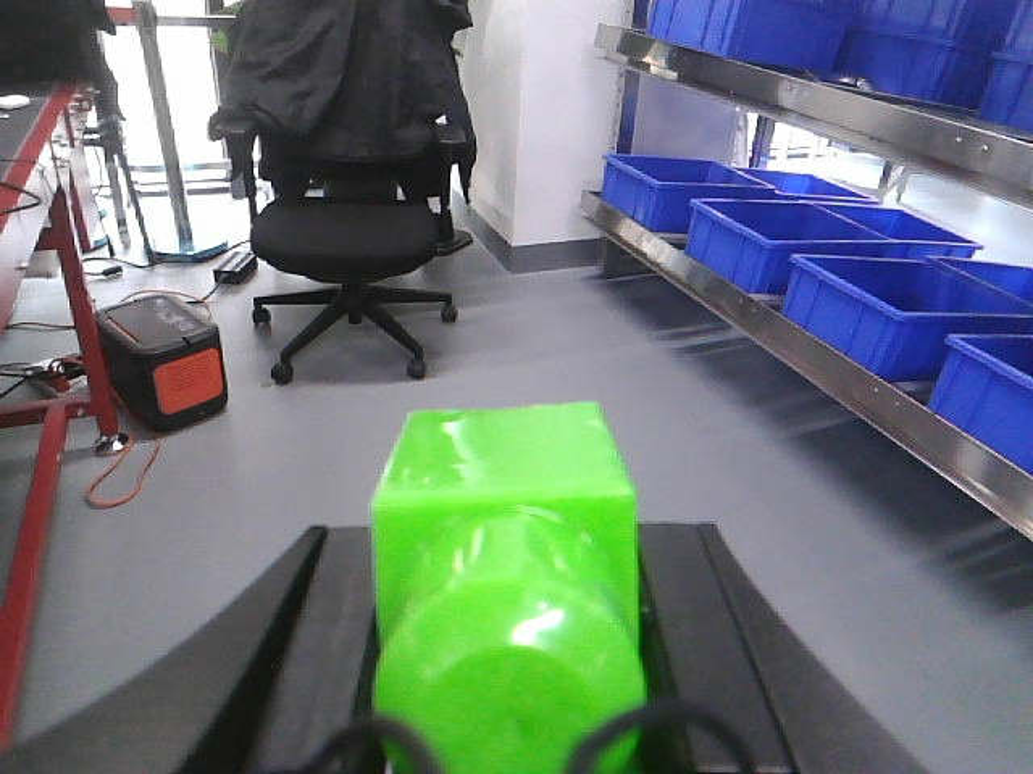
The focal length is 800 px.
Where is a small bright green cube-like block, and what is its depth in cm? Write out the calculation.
Pixel: (501, 516)
Edges: (377, 590), (638, 587)
Apparent size = √((638 − 377)² + (590 − 587)²) = 261 px
Actual size ≈ 3.1 cm
Depth = focal length × actual size ÷ apparent size = 800 × 3.1 ÷ 261 = 9.5 cm
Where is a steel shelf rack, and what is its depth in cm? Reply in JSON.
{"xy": [807, 105], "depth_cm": 172.8}
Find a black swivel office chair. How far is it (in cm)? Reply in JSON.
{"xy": [347, 242], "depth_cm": 207.6}
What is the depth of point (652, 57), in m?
2.234
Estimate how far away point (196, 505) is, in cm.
176.3
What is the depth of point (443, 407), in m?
2.138
